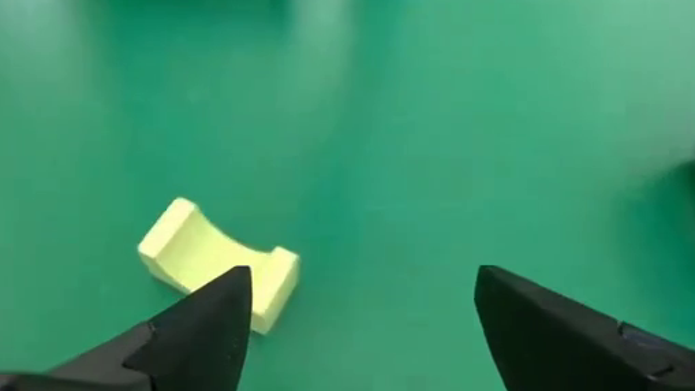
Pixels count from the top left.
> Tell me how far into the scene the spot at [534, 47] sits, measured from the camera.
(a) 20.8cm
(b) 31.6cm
(b) 31.6cm
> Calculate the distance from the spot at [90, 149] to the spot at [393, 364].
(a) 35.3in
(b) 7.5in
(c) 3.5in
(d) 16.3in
(b) 7.5in
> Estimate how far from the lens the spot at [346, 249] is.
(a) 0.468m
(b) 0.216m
(b) 0.216m
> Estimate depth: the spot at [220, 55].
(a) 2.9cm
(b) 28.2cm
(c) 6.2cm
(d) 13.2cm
(b) 28.2cm
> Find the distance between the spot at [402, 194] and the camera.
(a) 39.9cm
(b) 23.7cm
(b) 23.7cm
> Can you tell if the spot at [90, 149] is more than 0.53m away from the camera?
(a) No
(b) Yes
(a) No
